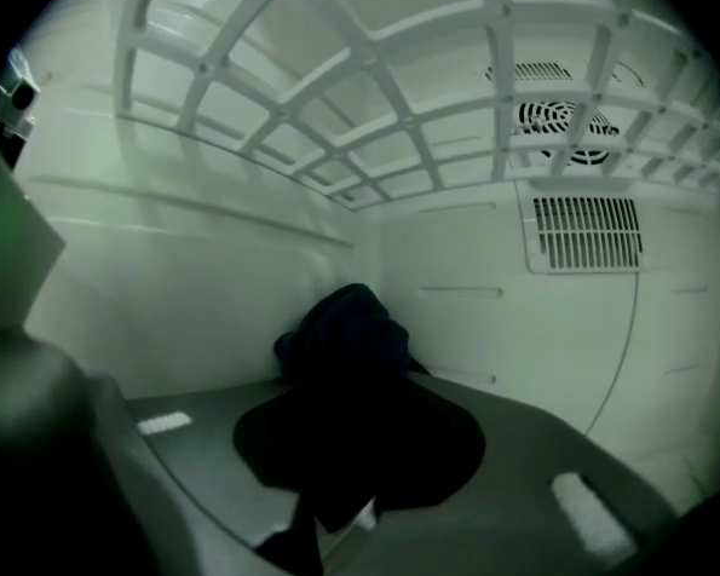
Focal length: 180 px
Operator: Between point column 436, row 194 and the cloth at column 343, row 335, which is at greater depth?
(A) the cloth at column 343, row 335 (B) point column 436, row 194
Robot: B
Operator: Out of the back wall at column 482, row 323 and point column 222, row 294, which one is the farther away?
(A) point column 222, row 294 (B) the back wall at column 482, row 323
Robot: B
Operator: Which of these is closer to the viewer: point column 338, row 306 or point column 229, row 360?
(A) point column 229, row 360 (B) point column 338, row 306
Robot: A
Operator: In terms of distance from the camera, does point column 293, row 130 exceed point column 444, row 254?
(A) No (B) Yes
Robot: A
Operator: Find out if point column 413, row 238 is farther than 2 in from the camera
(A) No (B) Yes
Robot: B
